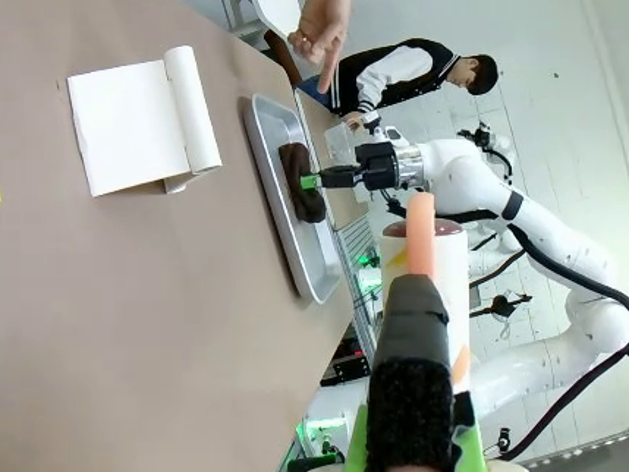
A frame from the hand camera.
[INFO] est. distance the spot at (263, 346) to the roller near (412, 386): 57.0 centimeters
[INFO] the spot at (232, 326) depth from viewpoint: 58.9 centimeters
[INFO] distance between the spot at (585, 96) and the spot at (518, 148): 67.1 centimeters
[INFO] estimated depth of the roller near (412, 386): 10.3 centimeters
